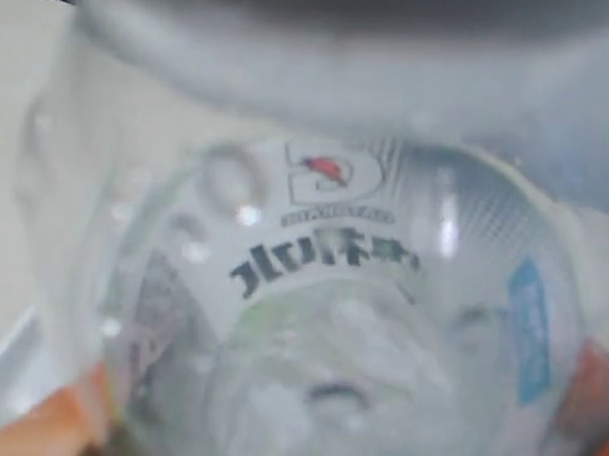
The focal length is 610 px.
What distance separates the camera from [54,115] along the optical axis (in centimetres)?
48.3

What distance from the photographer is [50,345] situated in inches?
14.63

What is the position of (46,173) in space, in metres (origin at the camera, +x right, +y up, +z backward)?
(-0.182, 0.039, -0.448)

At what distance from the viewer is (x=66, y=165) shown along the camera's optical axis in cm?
44.8

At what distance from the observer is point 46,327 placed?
0.38m

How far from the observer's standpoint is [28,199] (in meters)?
0.44

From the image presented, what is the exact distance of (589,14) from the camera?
0.44 meters

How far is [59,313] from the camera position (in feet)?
1.25

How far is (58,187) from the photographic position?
43.9 cm

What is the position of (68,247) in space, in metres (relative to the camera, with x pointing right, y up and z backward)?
(-0.151, -0.012, -0.409)

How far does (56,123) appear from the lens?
18.68 inches
